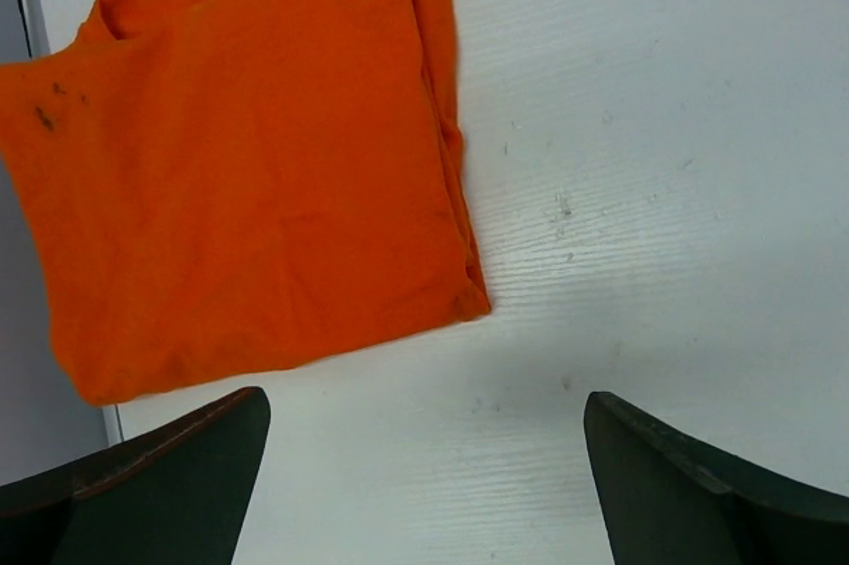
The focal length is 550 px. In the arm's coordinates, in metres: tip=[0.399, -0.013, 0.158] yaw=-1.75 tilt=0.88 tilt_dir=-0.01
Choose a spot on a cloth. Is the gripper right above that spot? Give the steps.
Cloth: at (233, 161)
Where the gripper would land: (491, 364)
Error right in the picture ≈ -0.135 m
Error up in the picture ≈ 0.108 m
Picture right, in the arm's axes = (cos(yaw), sin(yaw)) = (cos(-1.75), sin(-1.75)) = (-0.178, -0.984)
Picture up, in the arm's axes = (-sin(yaw), cos(yaw)) = (0.984, -0.178)
Move = error right × picture right + error up × picture up = -0.135 × (-0.178, -0.984) + 0.108 × (0.984, -0.178) = (0.130, 0.114) m
Target = tip + move = (0.399, -0.013) + (0.130, 0.114) = (0.529, 0.101) m
Distance to move = √(0.130² + 0.114²) = 0.173 m
Lined up (within 0.02 m)? 0.173 ≥ 0.02, so no
